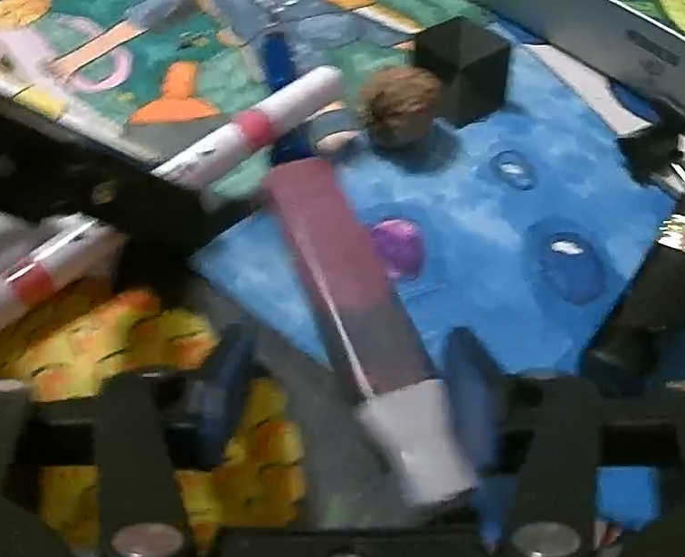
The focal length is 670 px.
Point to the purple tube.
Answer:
[357,309]

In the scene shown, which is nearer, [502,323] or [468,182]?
[502,323]

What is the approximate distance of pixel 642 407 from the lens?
0.087 metres

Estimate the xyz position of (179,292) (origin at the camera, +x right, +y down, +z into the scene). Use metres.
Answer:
(-0.049, 0.005, 0.200)

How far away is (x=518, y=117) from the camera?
0.904 feet

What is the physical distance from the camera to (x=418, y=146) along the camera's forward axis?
0.261 metres

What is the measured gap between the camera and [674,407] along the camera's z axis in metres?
0.084

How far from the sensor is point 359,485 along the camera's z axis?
16.6 centimetres

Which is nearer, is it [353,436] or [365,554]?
[365,554]

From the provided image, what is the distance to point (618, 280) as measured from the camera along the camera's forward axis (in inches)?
8.58

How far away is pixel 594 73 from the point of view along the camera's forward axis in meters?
0.294

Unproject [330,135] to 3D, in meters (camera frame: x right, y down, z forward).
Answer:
(-0.005, -0.056, 0.260)

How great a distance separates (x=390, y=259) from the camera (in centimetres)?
22.3

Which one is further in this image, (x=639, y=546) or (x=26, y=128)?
(x=26, y=128)

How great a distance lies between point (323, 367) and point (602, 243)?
11.2 cm

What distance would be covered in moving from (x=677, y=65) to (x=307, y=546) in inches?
10.40

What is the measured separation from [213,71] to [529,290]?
0.167m

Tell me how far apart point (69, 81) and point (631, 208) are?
0.798ft
